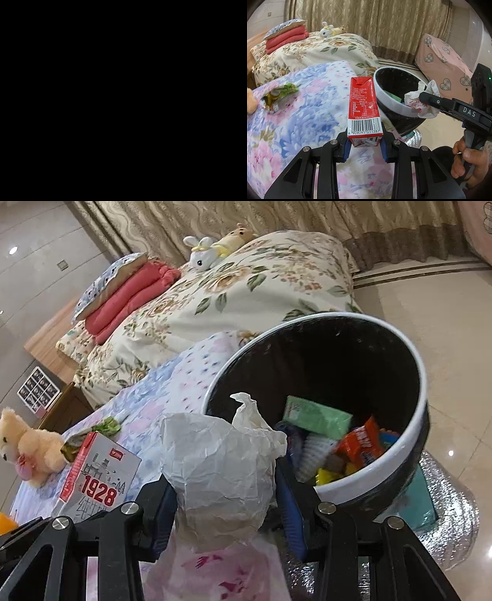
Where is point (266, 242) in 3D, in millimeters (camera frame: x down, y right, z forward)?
(-621, 94, 809)

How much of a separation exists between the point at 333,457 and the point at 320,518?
0.613 ft

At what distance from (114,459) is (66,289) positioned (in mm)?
2076

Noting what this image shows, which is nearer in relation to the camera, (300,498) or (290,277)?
(300,498)

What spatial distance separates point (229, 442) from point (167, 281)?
132.1 cm

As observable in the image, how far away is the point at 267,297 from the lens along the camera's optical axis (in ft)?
1.998

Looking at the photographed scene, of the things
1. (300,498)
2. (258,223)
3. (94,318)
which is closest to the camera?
(300,498)

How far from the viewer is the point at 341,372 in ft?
0.899

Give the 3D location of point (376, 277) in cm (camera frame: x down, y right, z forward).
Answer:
(-78.8, 86.0, 125.3)

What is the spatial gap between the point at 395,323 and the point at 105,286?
1.464 metres

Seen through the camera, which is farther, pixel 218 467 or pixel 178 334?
pixel 178 334

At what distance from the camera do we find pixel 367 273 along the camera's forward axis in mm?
1321

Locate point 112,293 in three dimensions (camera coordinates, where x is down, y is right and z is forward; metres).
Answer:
(-0.594, -0.719, 1.086)

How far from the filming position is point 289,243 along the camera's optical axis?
0.788 metres

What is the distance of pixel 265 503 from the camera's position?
0.097 metres

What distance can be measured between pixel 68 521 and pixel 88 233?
263.9cm

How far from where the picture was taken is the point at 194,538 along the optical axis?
0.297 feet

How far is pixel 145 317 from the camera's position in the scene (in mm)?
908

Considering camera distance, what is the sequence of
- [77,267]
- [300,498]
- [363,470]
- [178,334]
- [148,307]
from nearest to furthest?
[300,498], [363,470], [178,334], [148,307], [77,267]

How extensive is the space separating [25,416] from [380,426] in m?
1.844

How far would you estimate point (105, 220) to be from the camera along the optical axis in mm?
1414

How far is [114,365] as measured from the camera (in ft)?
3.451
